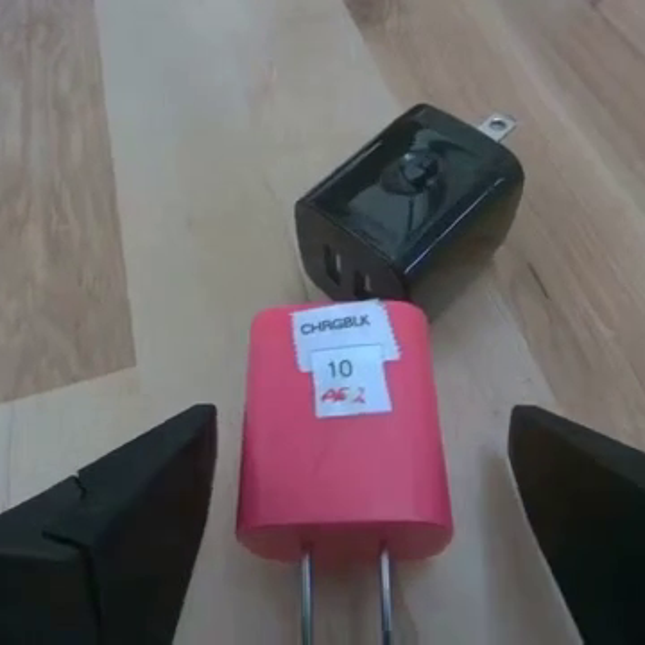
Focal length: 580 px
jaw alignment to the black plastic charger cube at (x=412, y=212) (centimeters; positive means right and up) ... +1, +4
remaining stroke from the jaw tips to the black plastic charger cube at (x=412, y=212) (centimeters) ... 2
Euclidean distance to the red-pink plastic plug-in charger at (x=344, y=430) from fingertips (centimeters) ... 2
